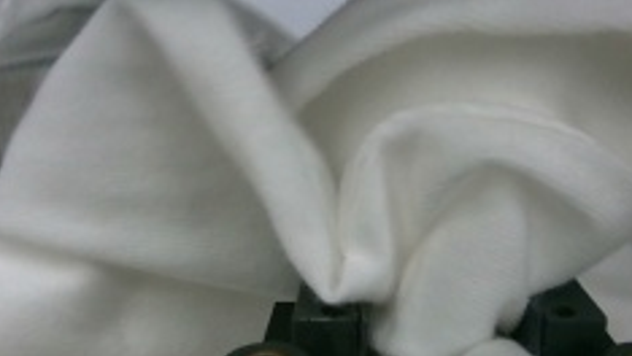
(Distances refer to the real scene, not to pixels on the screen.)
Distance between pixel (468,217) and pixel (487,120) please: roughly 0.5 inches
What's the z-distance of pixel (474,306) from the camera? roughly 3.2 inches
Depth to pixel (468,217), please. roughly 3.1 inches
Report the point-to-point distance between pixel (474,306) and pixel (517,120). roughly 1.1 inches
